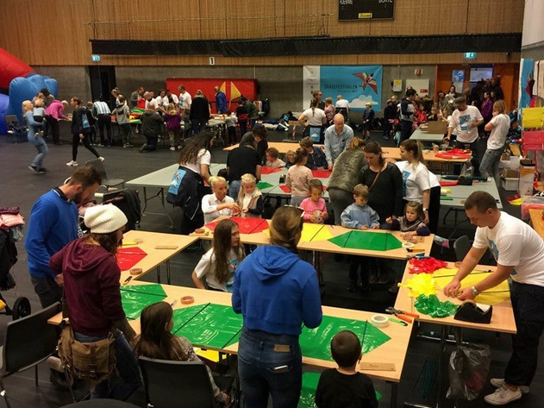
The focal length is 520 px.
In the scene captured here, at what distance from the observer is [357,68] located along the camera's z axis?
698 inches

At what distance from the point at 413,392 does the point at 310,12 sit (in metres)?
16.0

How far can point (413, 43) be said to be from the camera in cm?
1662

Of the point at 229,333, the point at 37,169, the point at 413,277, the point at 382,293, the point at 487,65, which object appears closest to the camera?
the point at 229,333

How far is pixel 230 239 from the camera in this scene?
4.08 metres

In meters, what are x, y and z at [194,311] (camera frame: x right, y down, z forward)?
(-0.56, 0.78, 3.74)

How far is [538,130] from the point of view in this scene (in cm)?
925

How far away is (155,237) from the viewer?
5.33 metres

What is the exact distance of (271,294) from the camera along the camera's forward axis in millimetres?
2569

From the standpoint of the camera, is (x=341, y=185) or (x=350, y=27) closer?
(x=341, y=185)

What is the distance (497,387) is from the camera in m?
3.94

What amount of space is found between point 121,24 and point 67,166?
9771 millimetres

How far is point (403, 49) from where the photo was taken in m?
16.8

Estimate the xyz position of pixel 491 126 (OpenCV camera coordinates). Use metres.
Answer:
(3.90, -1.38, 9.13)

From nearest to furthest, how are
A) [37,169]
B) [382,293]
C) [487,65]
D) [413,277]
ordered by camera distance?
[413,277] → [382,293] → [37,169] → [487,65]

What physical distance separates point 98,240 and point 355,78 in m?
16.0

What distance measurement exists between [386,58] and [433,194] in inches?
494

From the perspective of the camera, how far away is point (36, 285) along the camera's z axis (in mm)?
3943

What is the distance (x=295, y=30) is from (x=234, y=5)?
248 cm

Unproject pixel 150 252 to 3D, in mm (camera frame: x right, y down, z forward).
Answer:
(-1147, 456, 4909)

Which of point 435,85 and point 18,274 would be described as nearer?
point 18,274

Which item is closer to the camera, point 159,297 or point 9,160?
point 159,297

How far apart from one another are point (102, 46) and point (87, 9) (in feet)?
5.36
